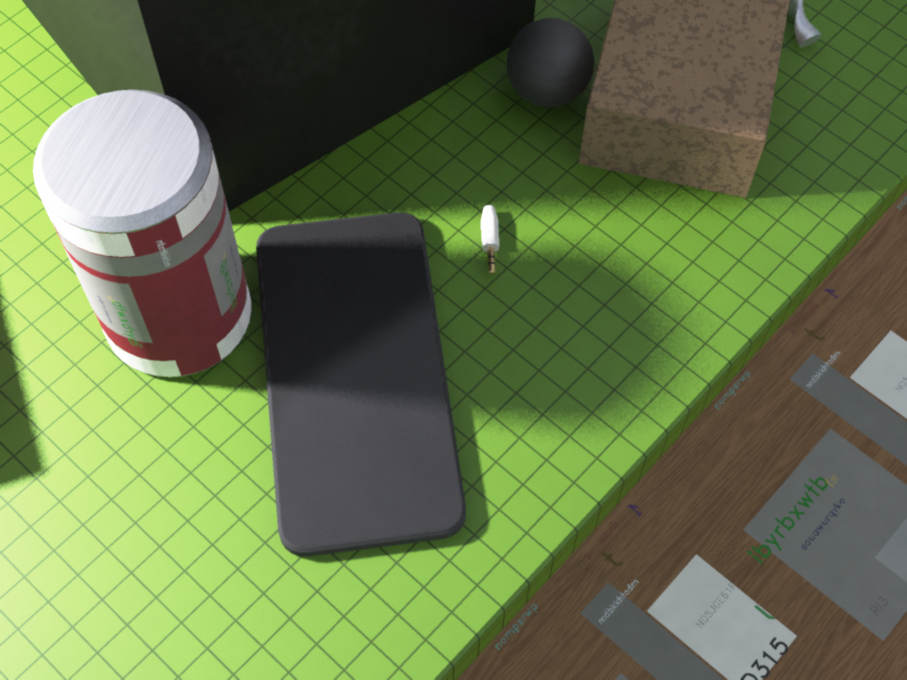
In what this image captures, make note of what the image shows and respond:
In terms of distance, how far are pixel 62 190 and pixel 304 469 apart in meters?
0.15

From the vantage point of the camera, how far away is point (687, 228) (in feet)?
2.01

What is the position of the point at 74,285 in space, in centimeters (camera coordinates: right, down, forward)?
(-17.4, -2.5, 59.4)

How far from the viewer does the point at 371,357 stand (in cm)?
56.8

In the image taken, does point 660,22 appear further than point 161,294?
Yes

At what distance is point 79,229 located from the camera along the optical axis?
47.0 centimetres

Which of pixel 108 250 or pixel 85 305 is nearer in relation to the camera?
pixel 108 250

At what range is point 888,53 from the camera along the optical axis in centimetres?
66.5

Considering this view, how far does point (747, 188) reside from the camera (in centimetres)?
61.3

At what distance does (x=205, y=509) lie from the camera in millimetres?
541

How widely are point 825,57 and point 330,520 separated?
352 mm

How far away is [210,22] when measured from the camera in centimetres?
51.2

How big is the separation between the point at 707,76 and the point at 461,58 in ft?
0.41

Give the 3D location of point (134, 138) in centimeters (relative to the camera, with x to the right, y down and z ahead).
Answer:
(-11.9, -7.5, 48.3)

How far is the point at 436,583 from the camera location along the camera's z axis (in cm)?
52.6

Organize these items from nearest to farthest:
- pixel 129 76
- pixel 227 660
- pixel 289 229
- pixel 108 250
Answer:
pixel 108 250 → pixel 227 660 → pixel 129 76 → pixel 289 229

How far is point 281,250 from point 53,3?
0.533 ft
